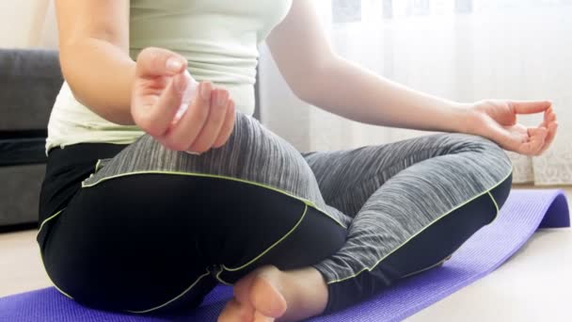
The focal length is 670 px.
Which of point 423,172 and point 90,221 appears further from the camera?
point 423,172

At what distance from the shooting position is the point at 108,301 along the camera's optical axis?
73cm

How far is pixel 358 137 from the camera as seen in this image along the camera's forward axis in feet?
7.33

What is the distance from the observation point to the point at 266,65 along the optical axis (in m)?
2.44

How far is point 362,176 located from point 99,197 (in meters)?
0.42

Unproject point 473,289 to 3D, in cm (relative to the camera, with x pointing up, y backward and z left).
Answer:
(-17, -86, -24)

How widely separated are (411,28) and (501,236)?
1111 mm

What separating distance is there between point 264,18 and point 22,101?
1017 millimetres

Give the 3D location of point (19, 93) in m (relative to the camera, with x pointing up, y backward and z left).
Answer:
(0.17, -1.67, 0.67)

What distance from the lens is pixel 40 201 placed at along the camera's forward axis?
80cm

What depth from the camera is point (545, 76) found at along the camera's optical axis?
1.92 meters

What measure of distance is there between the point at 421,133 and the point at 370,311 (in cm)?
149

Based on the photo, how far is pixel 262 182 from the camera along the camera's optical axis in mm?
607

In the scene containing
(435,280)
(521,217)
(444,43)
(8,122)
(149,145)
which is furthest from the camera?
(444,43)

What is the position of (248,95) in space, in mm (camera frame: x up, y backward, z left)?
(84, -859, 48)

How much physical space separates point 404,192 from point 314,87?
336 millimetres

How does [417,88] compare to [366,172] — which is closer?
[366,172]

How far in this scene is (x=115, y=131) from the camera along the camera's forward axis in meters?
0.75

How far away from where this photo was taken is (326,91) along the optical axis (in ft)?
3.53

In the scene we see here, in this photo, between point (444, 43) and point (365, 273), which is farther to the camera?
point (444, 43)

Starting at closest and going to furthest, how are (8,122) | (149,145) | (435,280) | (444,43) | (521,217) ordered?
(149,145) < (435,280) < (521,217) < (8,122) < (444,43)

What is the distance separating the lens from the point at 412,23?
209cm

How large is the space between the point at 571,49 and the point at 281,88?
3.20ft
